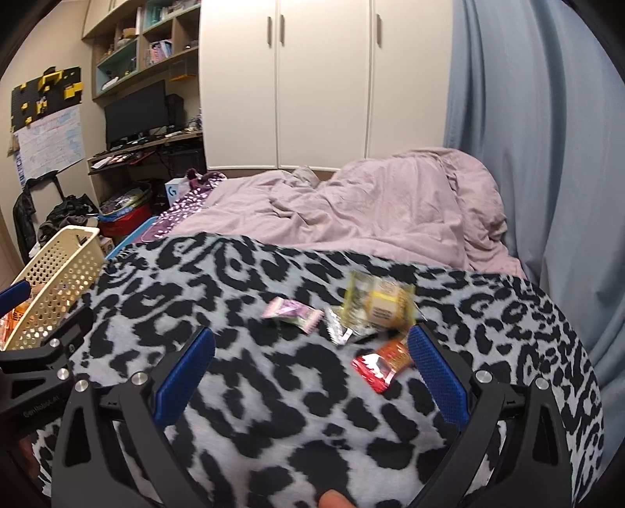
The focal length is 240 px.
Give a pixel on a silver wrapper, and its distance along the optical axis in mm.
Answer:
(338, 330), 197 mm

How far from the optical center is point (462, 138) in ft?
2.867

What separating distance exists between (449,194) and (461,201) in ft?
0.236

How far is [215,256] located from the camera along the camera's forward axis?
28.0 cm

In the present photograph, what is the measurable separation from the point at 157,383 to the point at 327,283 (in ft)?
0.670

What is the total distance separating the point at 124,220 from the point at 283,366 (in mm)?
1689

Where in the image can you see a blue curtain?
(547, 156)

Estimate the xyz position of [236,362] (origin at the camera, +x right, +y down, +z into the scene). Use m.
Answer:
(-0.061, 0.084, 0.174)

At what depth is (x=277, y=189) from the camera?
0.852m

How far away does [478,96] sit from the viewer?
0.692m

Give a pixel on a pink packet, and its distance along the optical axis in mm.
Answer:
[293, 313], 200 mm

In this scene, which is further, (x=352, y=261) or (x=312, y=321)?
(x=352, y=261)

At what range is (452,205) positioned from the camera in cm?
63.1

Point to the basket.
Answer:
(59,281)

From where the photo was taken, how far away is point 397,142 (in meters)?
1.022

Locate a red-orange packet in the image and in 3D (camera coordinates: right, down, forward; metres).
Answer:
[381,364], at (0.055, 0.084, 0.172)

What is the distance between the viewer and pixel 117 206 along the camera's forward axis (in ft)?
4.169

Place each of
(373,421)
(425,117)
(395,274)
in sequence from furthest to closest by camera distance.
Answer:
(425,117), (395,274), (373,421)

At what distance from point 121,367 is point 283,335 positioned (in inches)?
6.30

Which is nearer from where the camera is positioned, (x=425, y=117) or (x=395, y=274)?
(x=395, y=274)

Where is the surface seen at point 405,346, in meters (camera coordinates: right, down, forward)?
(0.077, 0.073, 0.179)

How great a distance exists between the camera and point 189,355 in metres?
0.083

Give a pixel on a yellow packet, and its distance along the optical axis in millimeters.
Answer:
(381, 305), 181 millimeters
